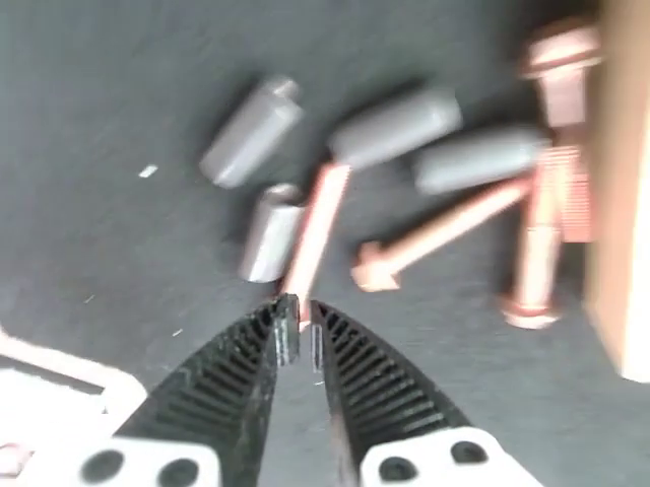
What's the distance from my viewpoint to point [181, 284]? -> 20.7 cm.
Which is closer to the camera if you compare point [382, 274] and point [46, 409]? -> Point [382, 274].
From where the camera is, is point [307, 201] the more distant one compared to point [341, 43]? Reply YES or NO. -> YES.
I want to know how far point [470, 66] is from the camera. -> 14.7 cm.
